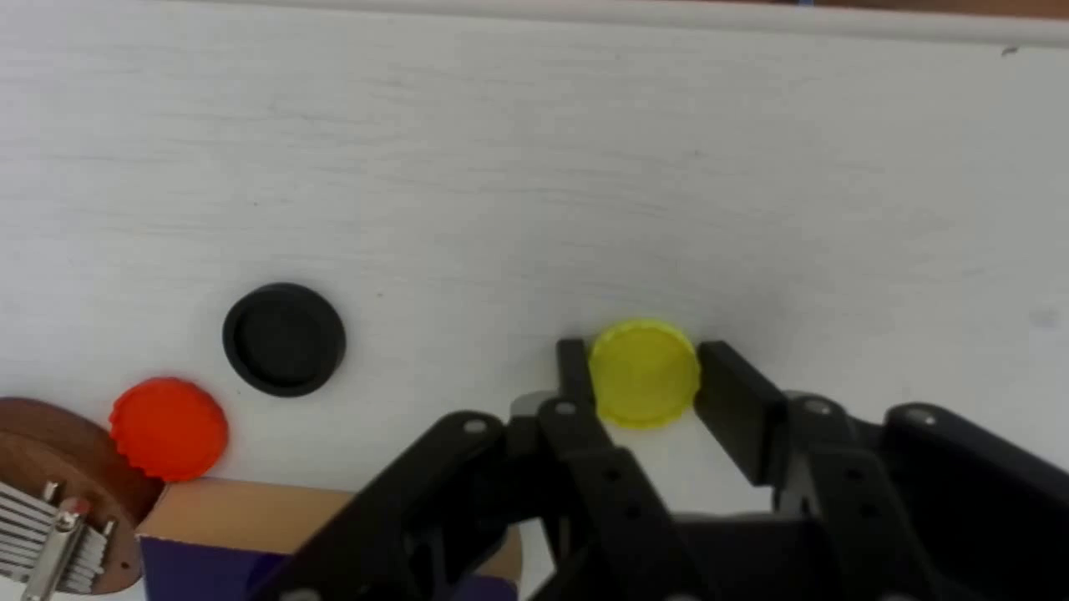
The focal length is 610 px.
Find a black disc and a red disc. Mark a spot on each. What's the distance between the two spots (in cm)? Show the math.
Black disc: at (283, 339), depth ~ 17.0 cm
Red disc: at (169, 427), depth ~ 18.0 cm
Offset in the image plane ~ 4.6 cm
Depth offset = 18.0 - 17.0 = 1.0 cm
Distance = sqrt(offset in the image plane**2 + depth offset**2) = sqrt(4.6**2 + 1.0**2) = 4.7 cm
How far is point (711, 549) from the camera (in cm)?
8.7
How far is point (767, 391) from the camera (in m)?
0.14
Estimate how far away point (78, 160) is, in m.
0.16
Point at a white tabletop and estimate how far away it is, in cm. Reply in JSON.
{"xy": [502, 167], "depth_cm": 15.7}
